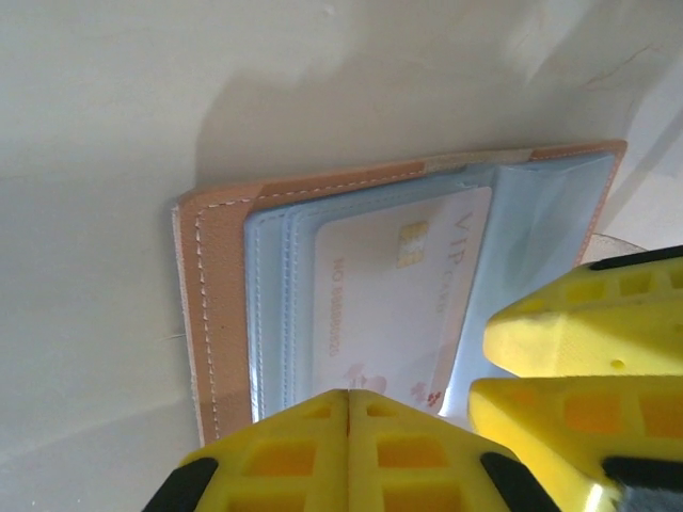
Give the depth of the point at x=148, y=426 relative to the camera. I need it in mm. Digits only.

94

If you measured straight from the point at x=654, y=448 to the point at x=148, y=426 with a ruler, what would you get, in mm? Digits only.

101

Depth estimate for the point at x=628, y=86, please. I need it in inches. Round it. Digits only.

6

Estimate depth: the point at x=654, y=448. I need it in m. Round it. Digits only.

0.07

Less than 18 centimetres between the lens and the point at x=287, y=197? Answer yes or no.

Yes.

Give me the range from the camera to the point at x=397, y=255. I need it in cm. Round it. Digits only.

11

